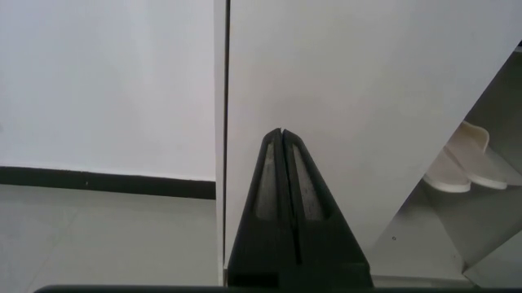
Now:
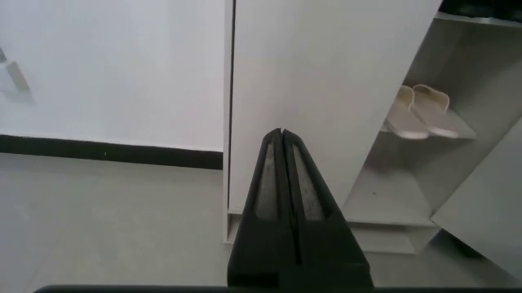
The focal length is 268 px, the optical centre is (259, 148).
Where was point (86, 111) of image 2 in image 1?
[61, 138]
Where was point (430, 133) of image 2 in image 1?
[472, 184]
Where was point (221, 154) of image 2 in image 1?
[214, 182]
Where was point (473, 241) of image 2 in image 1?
out of view
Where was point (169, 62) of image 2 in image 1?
[153, 85]
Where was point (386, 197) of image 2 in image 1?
[408, 243]
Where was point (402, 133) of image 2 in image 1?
[439, 184]
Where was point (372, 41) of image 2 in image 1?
[415, 87]
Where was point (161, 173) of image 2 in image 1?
[149, 205]
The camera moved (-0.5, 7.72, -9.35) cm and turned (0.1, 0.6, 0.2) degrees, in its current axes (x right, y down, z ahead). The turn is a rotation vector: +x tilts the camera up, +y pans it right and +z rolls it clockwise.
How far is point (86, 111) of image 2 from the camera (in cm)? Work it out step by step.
Same point in image 1: (61, 138)
Lens distortion: small
Corrected for the turn = (61, 138) rotated by (-0.1, -0.6, -0.2) degrees = (57, 139)
Parallax in x = 57 − 86 = -29 px
Pixels from centre = 57 − 259 = -202 px
Depth = (focal length × move right − pixels from centre × move ahead) / parallax = (268 × (-0.5) − (-202) × (-9.35)) / (-29) = (-134 − 1888.7) / (-29) = -2022.7 / (-29) = 69.7 cm
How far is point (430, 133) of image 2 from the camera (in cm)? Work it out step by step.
Same point in image 1: (472, 184)
Lens distortion: small
Corrected for the turn = (472, 184) rotated by (-0.1, -0.6, -0.2) degrees = (468, 183)
Parallax in y = 183 − 133 = 50 px
Pixels from centre = 183 − 148 = 35 px
Depth = (focal length × move down − pixels from centre × move ahead) / parallax = (268 × 7.72 − 35 × (-9.35)) / 50 = (2068.96 − (-327.25)) / 50 = 2396.21 / 50 = 47.9 cm
